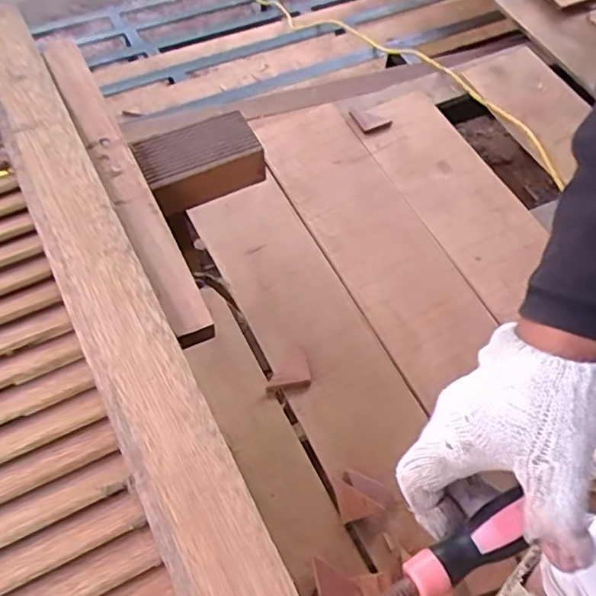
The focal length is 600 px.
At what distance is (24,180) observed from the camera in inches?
19.61

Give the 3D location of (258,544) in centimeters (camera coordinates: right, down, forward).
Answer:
(-2.3, 14.3, 35.1)

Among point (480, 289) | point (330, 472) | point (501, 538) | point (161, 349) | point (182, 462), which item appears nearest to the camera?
point (501, 538)

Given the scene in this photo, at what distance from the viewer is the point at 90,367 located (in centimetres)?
40.9

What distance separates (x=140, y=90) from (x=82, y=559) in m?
1.488

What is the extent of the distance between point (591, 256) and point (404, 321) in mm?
691

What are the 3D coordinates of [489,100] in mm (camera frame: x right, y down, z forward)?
(408, -421, 1286)

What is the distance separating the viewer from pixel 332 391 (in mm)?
941

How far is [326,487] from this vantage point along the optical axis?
2.847ft

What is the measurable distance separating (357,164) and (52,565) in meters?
0.969

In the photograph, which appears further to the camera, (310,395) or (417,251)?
(417,251)

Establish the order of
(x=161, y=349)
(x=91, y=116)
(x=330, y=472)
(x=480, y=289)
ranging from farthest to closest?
(x=480, y=289) → (x=330, y=472) → (x=91, y=116) → (x=161, y=349)

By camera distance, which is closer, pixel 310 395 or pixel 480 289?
pixel 310 395

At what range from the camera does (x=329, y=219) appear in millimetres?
1117

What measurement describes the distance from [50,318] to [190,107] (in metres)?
1.055

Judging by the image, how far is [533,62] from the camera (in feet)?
4.370

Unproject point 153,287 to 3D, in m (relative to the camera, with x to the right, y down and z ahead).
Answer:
(-0.109, -0.008, 0.456)

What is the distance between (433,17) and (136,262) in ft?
5.438

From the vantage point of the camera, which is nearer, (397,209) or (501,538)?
(501,538)

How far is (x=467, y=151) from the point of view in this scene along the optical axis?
1.204 metres

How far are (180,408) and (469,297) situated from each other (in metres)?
0.751

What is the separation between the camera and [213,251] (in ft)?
3.529

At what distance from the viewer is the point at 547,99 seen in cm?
126.5
